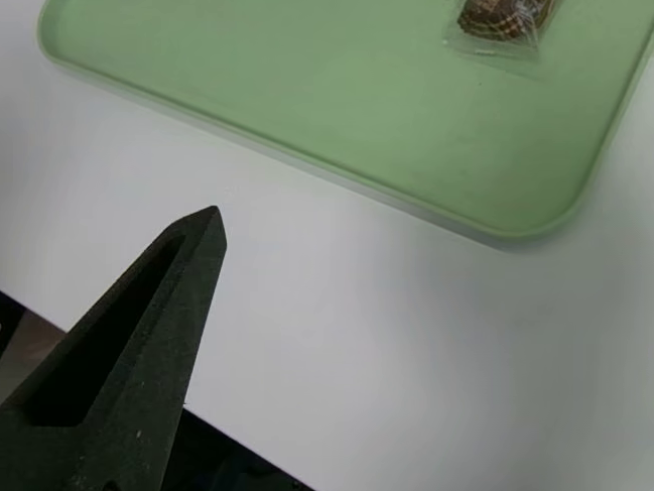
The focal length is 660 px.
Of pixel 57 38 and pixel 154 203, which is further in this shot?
pixel 57 38

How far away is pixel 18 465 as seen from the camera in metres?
0.076

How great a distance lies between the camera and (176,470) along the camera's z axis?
0.466m

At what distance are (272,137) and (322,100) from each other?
0.115 ft

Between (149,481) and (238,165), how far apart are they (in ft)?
0.957

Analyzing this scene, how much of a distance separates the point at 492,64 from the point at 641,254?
0.121 meters

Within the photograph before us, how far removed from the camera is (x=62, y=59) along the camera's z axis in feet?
1.473

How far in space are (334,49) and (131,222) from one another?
15.4cm

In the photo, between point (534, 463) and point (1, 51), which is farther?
point (1, 51)

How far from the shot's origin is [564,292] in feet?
0.923

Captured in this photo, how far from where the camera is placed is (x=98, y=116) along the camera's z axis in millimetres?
434

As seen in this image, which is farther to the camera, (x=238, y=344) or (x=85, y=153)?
(x=85, y=153)

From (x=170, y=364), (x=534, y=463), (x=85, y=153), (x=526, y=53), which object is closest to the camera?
(x=170, y=364)

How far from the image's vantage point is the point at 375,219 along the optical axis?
33.2 centimetres

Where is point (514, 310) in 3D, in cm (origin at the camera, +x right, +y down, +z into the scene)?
(8.6, 2.9, 28.9)

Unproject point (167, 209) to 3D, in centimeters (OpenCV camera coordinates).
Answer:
(-8.9, -2.1, 39.0)

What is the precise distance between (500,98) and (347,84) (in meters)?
0.086

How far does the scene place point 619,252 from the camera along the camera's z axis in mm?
275

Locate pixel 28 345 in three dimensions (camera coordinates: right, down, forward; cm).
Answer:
(-23.1, 7.9, 54.5)

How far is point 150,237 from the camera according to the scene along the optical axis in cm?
39.1

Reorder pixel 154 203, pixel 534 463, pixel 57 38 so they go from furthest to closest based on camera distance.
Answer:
pixel 57 38 → pixel 154 203 → pixel 534 463

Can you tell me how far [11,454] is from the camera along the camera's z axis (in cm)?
7.7

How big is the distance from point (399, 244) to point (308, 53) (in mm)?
126
